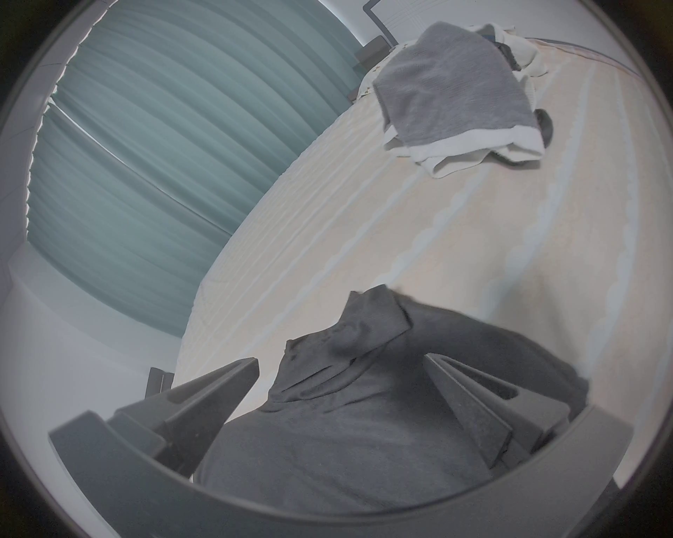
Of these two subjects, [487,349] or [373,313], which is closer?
[487,349]

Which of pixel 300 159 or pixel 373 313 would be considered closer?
pixel 373 313

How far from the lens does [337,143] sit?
1.688 feet

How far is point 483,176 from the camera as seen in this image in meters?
0.141

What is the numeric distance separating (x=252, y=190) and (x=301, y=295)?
126.0 centimetres

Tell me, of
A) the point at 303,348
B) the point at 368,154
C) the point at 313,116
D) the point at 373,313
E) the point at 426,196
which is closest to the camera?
the point at 373,313

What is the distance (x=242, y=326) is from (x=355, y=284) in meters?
0.263

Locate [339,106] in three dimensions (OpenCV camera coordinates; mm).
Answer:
(24, -1163, 1033)

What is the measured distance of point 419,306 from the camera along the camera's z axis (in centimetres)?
12.5

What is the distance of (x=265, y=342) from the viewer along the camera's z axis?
0.245 meters

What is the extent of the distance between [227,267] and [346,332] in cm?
72.3

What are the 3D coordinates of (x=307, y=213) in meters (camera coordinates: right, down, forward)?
(-0.060, -0.116, 0.368)

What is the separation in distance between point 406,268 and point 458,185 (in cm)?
10.7

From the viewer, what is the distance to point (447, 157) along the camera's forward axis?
6.92 inches

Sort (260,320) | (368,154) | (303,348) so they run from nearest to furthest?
(303,348)
(260,320)
(368,154)

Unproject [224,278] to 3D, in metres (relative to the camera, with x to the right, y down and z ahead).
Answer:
(-0.416, 0.037, 0.615)

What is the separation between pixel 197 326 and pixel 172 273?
1.186 metres

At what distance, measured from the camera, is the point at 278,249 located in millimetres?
376

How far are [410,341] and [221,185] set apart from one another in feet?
4.781

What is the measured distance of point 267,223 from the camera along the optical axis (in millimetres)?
557

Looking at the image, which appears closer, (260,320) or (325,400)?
(325,400)

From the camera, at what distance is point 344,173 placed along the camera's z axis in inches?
13.72

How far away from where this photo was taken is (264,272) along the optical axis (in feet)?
1.208
